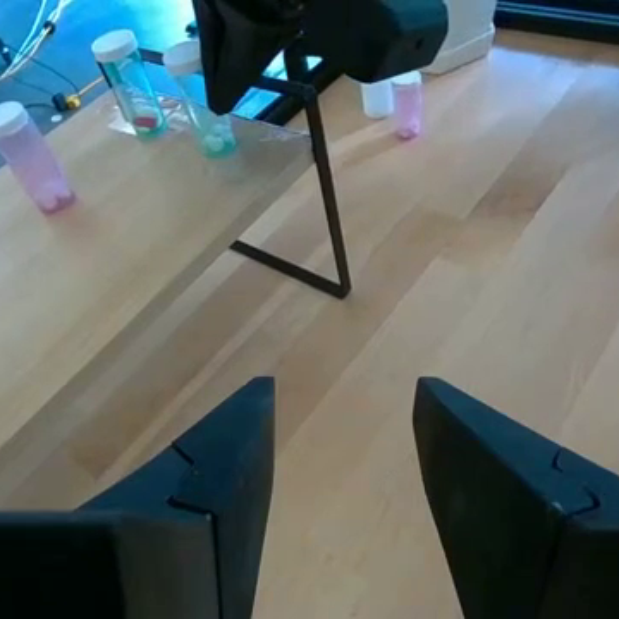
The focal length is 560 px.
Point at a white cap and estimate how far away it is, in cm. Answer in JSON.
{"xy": [117, 43], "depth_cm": 33.4}
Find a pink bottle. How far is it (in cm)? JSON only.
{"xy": [6, 126], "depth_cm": 30.0}
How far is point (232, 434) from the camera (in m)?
0.080
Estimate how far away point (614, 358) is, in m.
0.370
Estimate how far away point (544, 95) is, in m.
0.565
